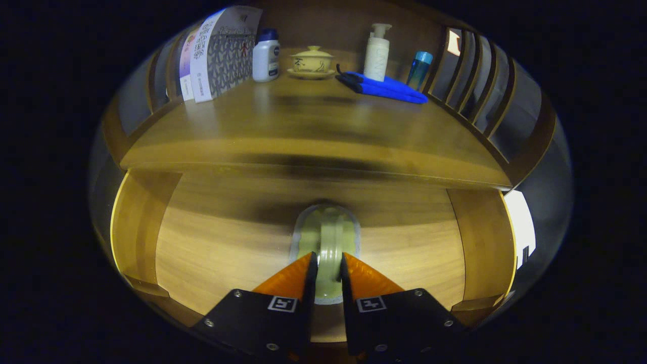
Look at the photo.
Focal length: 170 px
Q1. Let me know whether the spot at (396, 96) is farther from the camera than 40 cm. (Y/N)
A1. N

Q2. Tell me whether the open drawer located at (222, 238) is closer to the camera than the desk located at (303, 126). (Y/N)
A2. N

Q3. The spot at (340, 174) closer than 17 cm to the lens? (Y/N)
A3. Y

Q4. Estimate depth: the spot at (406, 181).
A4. 11.6 cm

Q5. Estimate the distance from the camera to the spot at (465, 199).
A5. 20.5 cm

